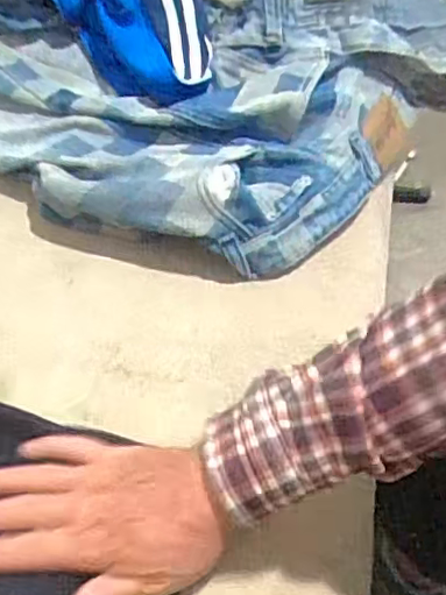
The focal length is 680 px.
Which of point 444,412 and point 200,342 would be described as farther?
point 200,342

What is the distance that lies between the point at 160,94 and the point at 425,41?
315mm

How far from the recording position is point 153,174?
59.7 centimetres

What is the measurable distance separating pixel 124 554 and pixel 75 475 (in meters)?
0.070

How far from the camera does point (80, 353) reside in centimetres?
53.6

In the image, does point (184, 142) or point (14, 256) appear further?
point (184, 142)

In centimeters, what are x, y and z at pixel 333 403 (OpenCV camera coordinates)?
(6.0, 5.9, 37.5)

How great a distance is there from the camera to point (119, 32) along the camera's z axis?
0.712 metres

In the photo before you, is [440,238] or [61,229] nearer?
[61,229]

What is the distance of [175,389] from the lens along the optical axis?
0.526m

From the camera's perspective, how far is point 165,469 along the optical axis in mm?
425

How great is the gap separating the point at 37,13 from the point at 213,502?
1.782 feet

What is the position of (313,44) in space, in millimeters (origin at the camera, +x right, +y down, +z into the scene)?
(91, -254, 723)

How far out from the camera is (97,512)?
42.1 cm

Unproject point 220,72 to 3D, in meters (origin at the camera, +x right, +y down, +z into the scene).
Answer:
(-0.003, -0.228, 0.720)

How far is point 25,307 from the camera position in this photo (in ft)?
1.878

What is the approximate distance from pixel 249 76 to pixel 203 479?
1.494ft

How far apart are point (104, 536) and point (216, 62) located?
49.9 cm

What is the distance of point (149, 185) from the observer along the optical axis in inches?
23.08

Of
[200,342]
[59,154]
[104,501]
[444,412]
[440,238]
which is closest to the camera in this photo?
[444,412]

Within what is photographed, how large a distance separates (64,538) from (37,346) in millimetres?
181

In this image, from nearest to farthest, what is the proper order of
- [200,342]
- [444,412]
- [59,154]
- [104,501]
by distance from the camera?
[444,412] → [104,501] → [200,342] → [59,154]

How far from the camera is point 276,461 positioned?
15.23 inches
